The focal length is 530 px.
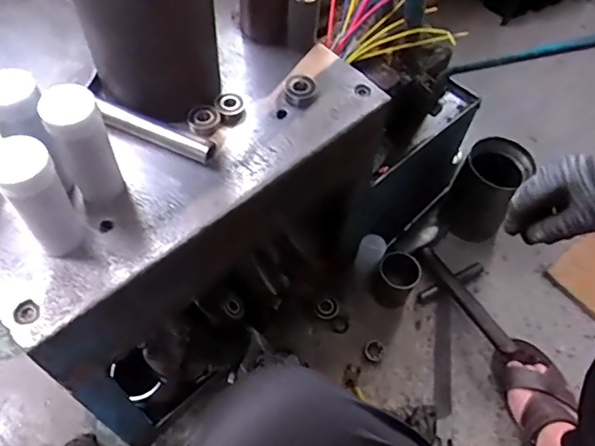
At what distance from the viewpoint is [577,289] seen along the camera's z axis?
1052mm

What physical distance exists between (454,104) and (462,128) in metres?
0.043

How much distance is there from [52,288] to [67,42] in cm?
30.7

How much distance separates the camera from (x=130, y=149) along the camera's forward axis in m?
0.546

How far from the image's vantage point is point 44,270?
0.474m

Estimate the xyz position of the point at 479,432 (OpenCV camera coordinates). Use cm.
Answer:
(28.9, 33.4, 84.1)

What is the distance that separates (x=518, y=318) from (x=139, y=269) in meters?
0.733

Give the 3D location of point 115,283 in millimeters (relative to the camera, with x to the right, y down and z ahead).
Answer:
(-162, 54, 472)

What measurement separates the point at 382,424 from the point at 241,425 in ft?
0.370

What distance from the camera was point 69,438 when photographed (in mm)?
813

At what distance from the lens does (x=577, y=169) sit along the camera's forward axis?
509 mm

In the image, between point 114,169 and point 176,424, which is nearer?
point 114,169

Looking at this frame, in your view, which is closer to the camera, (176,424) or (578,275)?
(176,424)

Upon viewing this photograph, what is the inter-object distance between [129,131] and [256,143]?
0.132 meters

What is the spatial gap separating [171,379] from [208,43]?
0.489 m

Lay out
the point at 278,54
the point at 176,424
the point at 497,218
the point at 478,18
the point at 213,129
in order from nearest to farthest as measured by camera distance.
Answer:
1. the point at 213,129
2. the point at 278,54
3. the point at 176,424
4. the point at 497,218
5. the point at 478,18

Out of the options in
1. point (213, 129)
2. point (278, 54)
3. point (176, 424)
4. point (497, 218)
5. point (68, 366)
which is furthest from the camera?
point (497, 218)

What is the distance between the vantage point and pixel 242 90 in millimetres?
612

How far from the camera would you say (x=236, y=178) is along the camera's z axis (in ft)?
1.791

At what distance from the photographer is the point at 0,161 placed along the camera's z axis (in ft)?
1.261

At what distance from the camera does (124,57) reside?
530 millimetres

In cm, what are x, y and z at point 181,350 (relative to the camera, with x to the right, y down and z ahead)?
(-16.9, 18.6, 77.1)

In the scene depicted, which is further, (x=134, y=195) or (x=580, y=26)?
(x=580, y=26)
